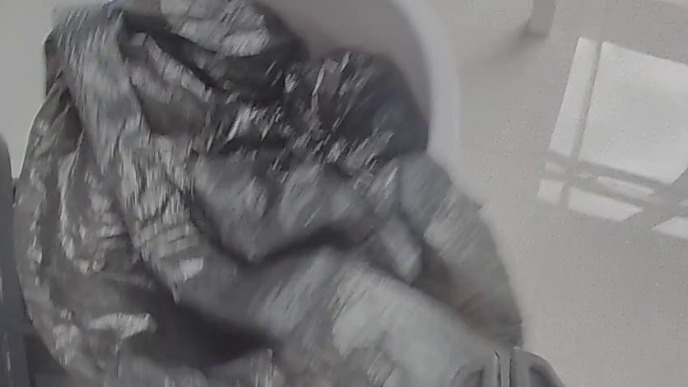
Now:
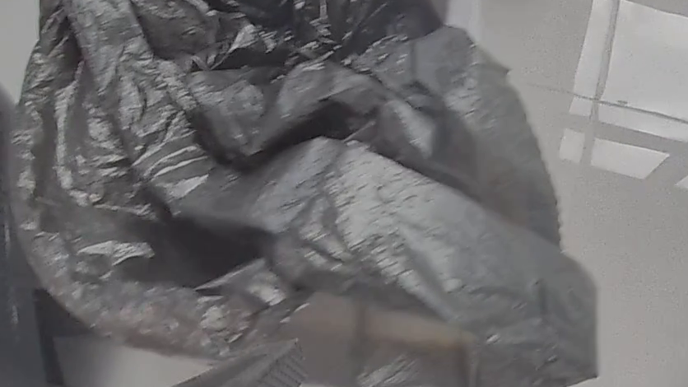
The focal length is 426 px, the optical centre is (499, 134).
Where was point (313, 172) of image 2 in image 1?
[312, 287]
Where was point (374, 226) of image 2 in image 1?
[362, 338]
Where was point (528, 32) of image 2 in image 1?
[507, 103]
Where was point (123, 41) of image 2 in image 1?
[122, 119]
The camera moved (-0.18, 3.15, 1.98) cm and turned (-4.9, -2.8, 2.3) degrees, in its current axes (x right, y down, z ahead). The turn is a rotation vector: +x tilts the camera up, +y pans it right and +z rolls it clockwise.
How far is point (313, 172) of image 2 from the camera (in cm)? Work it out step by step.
In image 1: (312, 287)
Lens distortion: too large to triangulate
Estimated depth ~ 11.2 cm
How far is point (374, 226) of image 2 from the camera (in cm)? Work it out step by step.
In image 1: (362, 338)
Lens distortion: too large to triangulate
Estimated depth ~ 10.3 cm
